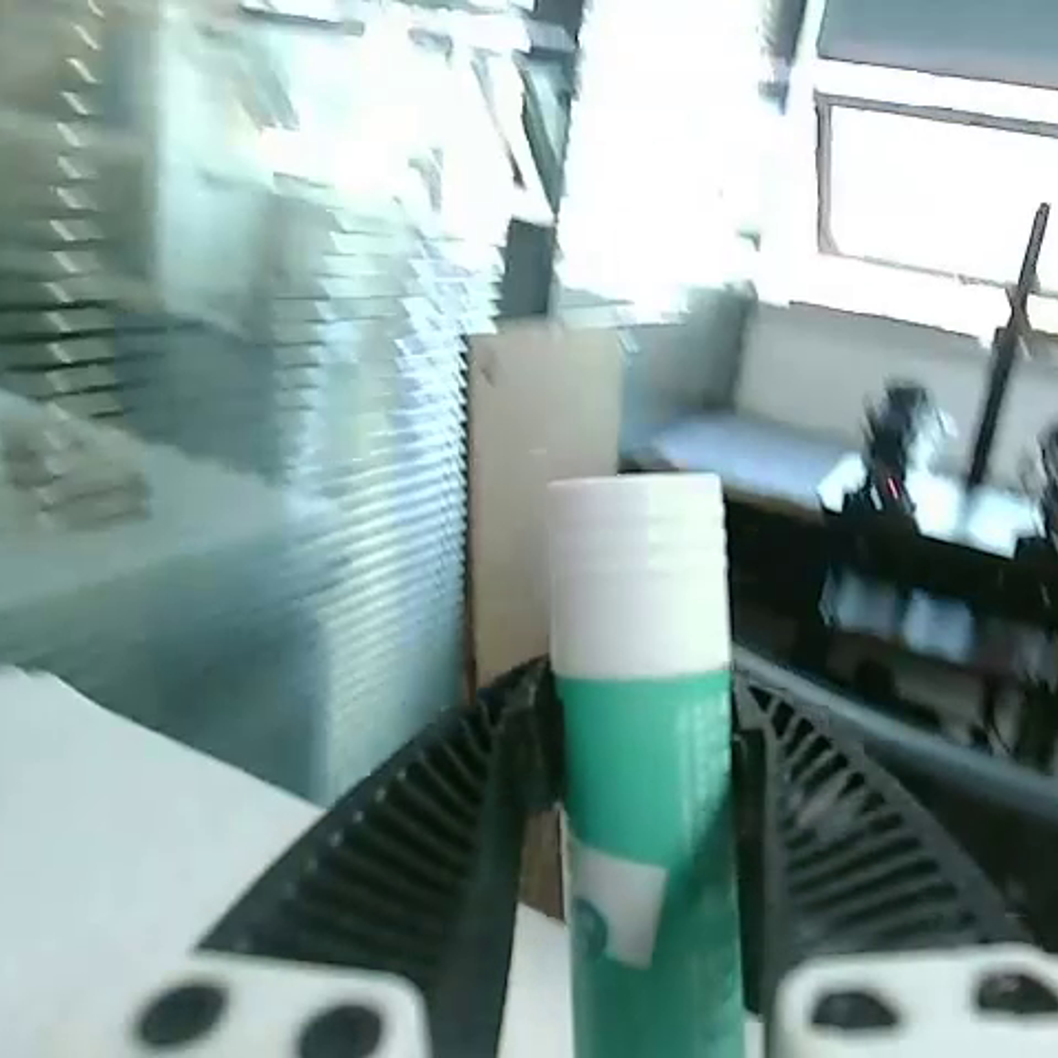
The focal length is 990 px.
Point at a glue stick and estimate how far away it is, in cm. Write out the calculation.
Pixel: (649, 748)
Edges: (562, 770), (730, 764)
Apparent size = √((730 - 562)² + (770 - 764)²) = 168 px
Actual size ≈ 2.1 cm
Depth = focal length · actual size / apparent size = 990 · 2.1 / 168 = 12.4 cm
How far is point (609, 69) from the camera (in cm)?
123.2
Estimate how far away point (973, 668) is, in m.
1.161
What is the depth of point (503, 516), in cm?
119.8
